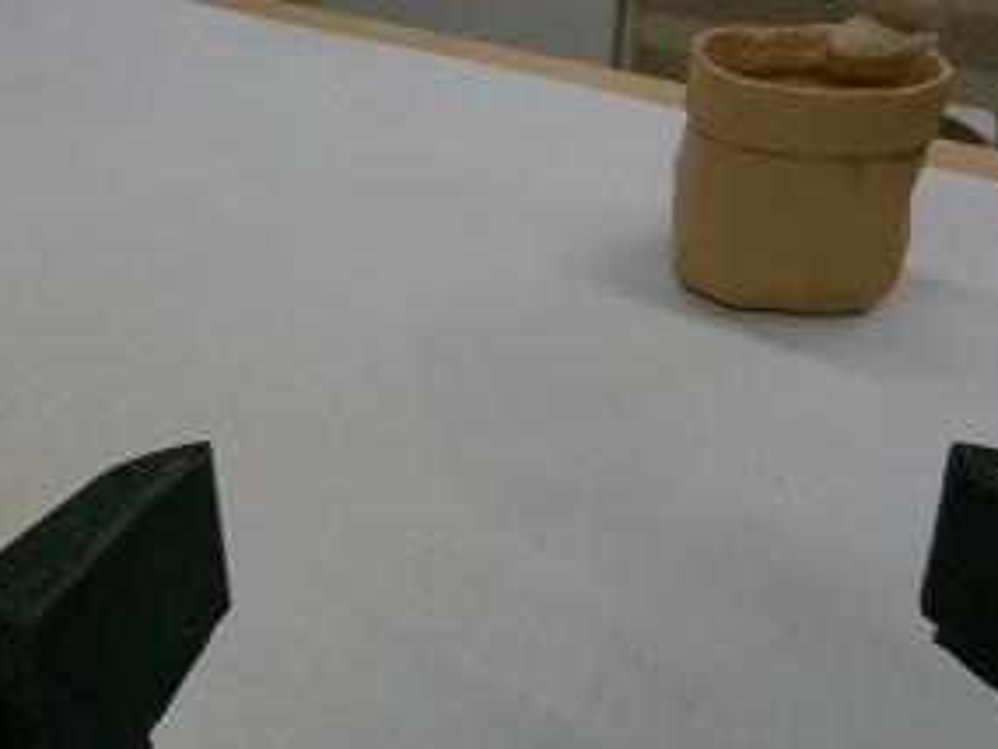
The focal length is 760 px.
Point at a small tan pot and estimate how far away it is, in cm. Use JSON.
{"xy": [807, 141], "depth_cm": 22.0}
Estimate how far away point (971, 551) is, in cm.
8.4
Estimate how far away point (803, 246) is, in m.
0.243
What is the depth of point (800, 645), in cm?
16.7
